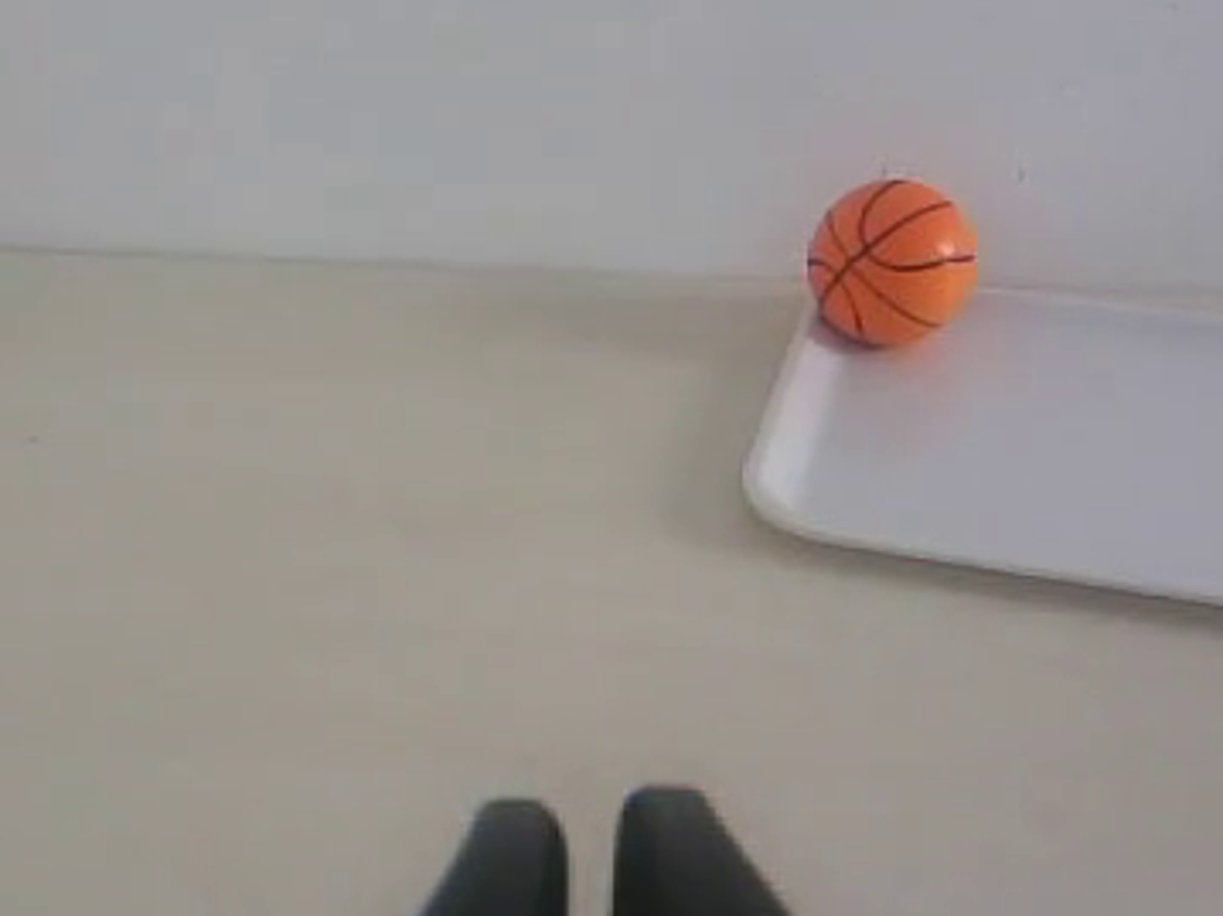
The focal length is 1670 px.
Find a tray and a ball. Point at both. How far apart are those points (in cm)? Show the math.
Tray: pixel (1207, 468), depth ≈ 55.2 cm
Ball: pixel (894, 263), depth ≈ 59.6 cm
Gap in the image plane ≈ 12.0 cm
Depth gap = 59.6 - 55.2 = 4.4 cm
Total distance = √(gap in the image plane² + depth gap²) = √(12.0² + 4.4²) = 12.8 cm
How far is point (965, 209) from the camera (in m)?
0.659
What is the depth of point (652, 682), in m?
0.455
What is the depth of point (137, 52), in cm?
63.8
